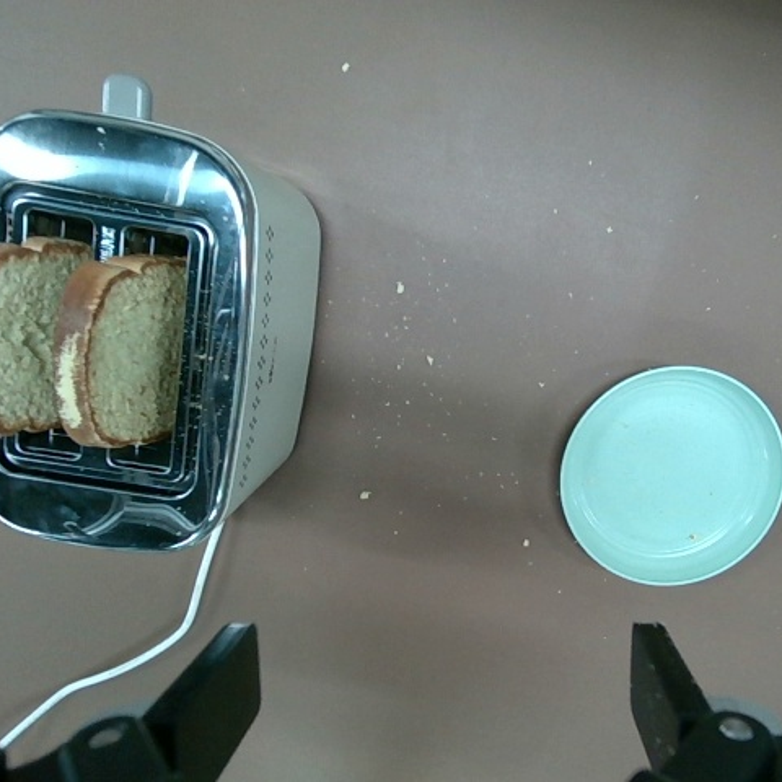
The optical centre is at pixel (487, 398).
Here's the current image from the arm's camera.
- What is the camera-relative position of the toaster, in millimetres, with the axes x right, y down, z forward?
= -200, -117, 337
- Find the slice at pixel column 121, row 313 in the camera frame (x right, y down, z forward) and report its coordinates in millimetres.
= -190, -44, 326
